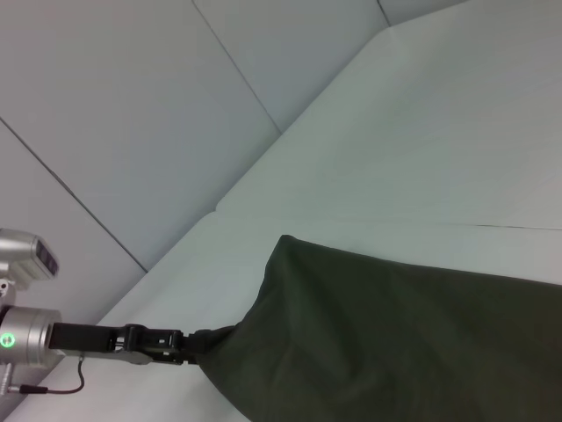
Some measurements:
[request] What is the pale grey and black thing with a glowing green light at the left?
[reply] A robot arm with a gripper
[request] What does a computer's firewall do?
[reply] It monitors network traffic and blocks connections that its rules don't allow.
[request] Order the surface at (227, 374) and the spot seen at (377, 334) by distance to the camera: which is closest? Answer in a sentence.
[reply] In the comparison between the surface at (227, 374) and the spot seen at (377, 334), the closer to the camera is the spot seen at (377, 334).
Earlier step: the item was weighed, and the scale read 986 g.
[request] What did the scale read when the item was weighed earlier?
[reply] The scale read 986 g.
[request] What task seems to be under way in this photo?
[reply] A dark cloth is being gripped at its edge, apparently to fold, spread or move it.
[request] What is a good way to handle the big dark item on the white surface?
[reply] Pinch it firmly near an edge and move it slowly so it doesn't bunch up or slip.
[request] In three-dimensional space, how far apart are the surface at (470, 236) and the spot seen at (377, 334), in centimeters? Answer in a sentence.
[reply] The straight-line distance between the surface at (470, 236) and the spot seen at (377, 334) is 13.6 cm.
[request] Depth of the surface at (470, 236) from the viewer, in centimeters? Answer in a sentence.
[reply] In this image, the depth of the surface at (470, 236) is roughly 52.8 cm.
